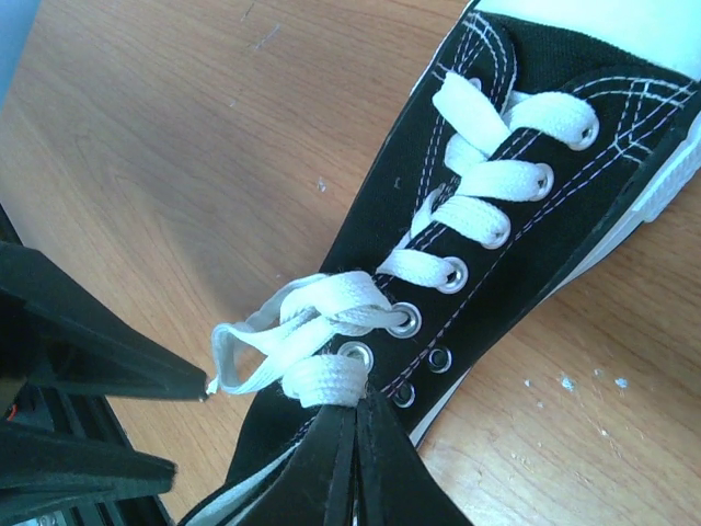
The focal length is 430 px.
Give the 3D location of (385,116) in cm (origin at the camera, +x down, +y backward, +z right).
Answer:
(-6.5, -19.2, 1.5)

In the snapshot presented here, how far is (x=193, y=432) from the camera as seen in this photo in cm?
23.8

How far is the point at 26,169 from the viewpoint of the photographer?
412 millimetres

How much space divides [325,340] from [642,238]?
104mm

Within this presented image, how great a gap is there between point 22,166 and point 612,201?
0.506m

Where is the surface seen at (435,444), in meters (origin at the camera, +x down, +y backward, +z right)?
(0.069, -0.162, 0.032)

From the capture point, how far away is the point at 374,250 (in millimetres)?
152

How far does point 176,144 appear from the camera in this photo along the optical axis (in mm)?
278

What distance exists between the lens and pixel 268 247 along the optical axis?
0.728ft

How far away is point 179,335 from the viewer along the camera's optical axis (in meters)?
0.255

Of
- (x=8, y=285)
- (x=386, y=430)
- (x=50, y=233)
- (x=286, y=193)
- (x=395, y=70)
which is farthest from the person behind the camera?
(x=50, y=233)

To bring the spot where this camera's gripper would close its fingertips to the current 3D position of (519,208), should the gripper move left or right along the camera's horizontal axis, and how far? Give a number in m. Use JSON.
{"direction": "right", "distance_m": 0.042}

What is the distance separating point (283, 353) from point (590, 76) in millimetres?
109

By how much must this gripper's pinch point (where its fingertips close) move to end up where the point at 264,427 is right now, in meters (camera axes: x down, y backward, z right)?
(0.028, -0.065, -0.033)

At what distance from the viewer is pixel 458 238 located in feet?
0.364

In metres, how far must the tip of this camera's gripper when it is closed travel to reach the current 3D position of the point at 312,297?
0.031

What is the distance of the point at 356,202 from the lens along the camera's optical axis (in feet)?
0.531

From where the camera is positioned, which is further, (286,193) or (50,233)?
(50,233)

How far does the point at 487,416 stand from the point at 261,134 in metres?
0.179

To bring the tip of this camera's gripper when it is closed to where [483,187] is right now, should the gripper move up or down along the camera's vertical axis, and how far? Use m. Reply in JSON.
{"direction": "up", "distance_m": 0.053}

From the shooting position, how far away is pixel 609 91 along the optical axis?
4.10 inches

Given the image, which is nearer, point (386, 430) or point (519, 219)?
point (386, 430)

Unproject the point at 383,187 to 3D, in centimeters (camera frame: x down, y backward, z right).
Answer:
(-2.6, -15.3, 1.2)

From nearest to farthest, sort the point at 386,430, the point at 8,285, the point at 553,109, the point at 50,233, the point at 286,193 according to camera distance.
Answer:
1. the point at 386,430
2. the point at 553,109
3. the point at 8,285
4. the point at 286,193
5. the point at 50,233

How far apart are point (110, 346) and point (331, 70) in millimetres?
158

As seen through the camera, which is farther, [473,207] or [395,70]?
[395,70]

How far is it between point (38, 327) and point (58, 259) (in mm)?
251
